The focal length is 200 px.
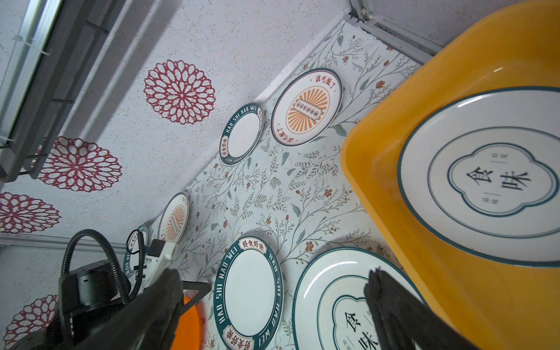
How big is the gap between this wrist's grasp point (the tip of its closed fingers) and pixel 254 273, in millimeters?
325

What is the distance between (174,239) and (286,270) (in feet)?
1.433

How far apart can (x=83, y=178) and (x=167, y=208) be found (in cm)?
24.9

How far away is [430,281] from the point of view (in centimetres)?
18.6

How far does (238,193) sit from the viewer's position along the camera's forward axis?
0.501 metres

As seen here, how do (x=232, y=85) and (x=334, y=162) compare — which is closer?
(x=334, y=162)

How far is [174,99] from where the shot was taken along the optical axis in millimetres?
528

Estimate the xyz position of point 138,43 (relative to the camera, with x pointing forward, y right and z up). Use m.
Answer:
(0.423, -0.304, 0.256)

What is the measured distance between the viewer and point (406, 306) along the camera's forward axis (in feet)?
0.236

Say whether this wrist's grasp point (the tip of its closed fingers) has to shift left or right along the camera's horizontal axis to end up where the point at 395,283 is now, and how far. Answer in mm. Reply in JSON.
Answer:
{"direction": "right", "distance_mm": 50}

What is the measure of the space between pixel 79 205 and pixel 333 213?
0.836m

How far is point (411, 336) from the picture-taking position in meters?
0.071

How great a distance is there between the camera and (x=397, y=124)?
0.900 feet

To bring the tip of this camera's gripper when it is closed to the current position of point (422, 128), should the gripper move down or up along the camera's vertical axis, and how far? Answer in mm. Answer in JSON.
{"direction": "up", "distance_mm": 102}

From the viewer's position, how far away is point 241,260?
41.4cm

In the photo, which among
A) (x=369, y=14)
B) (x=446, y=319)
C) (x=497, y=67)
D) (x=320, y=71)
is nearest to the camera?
(x=446, y=319)

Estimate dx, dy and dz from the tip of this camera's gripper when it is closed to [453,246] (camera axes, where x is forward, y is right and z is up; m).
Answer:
(0.105, 0.180, -0.022)

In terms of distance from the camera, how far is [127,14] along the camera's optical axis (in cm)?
38.7

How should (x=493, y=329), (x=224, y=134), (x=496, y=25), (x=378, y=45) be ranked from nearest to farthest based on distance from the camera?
(x=493, y=329) < (x=496, y=25) < (x=378, y=45) < (x=224, y=134)

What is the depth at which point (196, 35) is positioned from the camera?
17.52 inches

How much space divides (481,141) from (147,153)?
748 millimetres

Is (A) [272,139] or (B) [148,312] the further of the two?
(A) [272,139]

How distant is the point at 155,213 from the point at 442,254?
0.905 metres

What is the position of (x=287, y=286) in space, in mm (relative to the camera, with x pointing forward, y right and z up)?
(334, 16, -186)

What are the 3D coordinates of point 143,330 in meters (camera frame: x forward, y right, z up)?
(0.070, -0.048, -0.054)

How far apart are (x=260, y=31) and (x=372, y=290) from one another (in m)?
0.542

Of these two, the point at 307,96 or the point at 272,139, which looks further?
the point at 272,139
